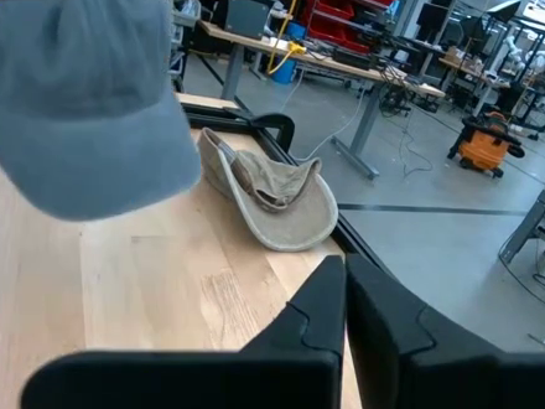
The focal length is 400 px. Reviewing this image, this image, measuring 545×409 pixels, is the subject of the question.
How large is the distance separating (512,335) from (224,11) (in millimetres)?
2231

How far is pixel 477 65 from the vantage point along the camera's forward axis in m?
4.704

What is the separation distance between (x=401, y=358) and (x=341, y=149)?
3258 mm

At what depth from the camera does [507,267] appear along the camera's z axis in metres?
2.433

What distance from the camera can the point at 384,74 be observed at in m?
2.650

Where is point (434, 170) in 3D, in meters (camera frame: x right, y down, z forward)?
(1.510, -0.318, 3.611)

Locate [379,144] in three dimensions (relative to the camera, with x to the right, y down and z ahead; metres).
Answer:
(1.033, -0.578, 3.762)

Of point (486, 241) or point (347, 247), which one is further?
point (486, 241)

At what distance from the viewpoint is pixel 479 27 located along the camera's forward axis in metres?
4.597

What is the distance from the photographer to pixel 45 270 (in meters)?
0.361

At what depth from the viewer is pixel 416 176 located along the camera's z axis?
3.314 metres

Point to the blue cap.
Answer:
(77, 101)

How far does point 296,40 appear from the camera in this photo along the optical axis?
2566 millimetres

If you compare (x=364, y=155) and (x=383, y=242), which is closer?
(x=383, y=242)

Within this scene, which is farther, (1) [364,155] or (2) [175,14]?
(1) [364,155]

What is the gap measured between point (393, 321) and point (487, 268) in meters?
2.653

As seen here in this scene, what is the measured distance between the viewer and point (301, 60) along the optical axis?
235.8 centimetres

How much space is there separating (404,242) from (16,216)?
2.202 metres
